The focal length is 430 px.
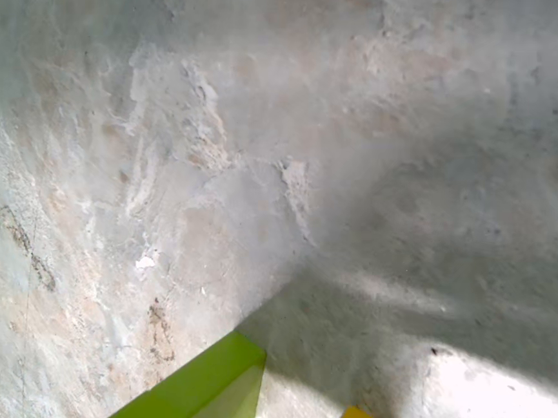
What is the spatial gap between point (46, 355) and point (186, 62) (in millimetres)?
184

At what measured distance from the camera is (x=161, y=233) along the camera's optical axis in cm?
15.9

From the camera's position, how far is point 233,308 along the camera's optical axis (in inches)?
5.79

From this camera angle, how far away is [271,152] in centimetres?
12.5

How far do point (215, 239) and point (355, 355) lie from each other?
0.186 ft

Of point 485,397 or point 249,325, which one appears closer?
point 485,397

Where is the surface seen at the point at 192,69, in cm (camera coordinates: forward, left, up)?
(13.4, 2.6, 3.9)

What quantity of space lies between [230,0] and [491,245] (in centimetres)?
8.9

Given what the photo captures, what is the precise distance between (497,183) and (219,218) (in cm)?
8.1

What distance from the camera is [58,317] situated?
218mm

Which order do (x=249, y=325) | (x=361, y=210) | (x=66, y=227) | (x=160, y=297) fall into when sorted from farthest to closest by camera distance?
(x=66, y=227), (x=160, y=297), (x=249, y=325), (x=361, y=210)

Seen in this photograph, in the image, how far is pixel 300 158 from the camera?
4.73 inches

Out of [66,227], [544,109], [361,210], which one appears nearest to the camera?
[544,109]

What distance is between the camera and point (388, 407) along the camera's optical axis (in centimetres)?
12.2

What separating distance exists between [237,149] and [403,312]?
0.210ft

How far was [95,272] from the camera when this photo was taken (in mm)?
189

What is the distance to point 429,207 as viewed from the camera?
0.340ft

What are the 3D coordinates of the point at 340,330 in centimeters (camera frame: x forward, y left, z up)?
(12.5, -1.8, -3.3)

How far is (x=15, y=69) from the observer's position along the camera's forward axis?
0.607ft

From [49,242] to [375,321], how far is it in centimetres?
16.0

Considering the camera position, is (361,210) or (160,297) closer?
(361,210)

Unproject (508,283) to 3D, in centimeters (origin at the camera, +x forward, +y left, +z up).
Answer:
(9.8, -5.2, -1.6)

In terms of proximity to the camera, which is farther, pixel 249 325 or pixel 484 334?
pixel 249 325
